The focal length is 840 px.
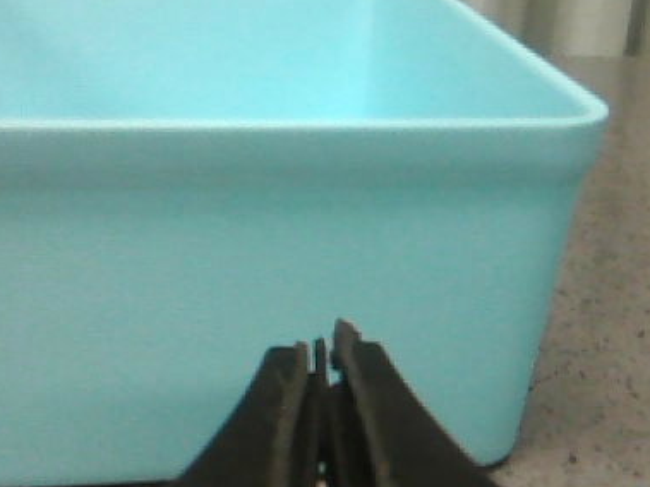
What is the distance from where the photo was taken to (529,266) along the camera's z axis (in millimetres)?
203

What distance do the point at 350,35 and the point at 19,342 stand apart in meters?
0.323

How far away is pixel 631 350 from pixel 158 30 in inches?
12.04

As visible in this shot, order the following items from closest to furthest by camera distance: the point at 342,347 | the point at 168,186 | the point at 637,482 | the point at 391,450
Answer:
the point at 391,450 → the point at 342,347 → the point at 168,186 → the point at 637,482

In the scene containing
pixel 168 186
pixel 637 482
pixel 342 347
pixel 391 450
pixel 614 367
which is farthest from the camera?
pixel 614 367

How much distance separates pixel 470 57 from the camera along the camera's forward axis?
0.948ft

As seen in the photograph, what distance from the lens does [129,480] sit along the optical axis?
22.4 cm

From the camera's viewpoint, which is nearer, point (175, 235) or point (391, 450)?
point (391, 450)

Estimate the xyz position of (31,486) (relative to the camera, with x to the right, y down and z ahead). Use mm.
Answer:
(-76, 63, 222)

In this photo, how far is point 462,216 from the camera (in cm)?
19.3

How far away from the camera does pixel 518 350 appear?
8.53 inches

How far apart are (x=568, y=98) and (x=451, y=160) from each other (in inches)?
1.73

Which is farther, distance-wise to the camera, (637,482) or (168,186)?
(637,482)

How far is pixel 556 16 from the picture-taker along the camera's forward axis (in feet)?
2.311

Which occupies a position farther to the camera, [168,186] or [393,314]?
[393,314]

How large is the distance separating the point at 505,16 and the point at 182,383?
0.577 m

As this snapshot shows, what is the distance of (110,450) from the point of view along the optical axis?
0.218 meters

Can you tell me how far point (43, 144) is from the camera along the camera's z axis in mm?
175

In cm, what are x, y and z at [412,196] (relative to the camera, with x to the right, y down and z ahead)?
(2.0, -1.1, 18.9)

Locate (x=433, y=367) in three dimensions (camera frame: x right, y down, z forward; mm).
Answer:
(27, 31, 215)

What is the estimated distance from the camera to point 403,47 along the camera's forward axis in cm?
38.9

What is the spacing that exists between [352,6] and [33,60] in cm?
18.1

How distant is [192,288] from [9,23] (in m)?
0.325
